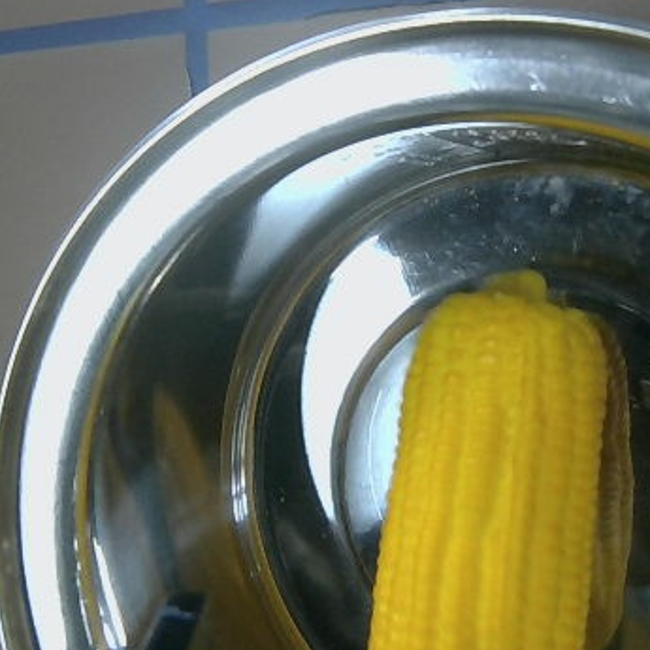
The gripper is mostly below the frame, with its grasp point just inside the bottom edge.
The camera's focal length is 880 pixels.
For alignment with the corn, how should the TCP move across and up or down in its own frame, in inches? Tell me briefly. 0.8 inches right and 0.1 inches up, roughly.
How far should the end effector advance along its axis to be level with the corn, in inches? Tell me briefly. 1.1 inches more.
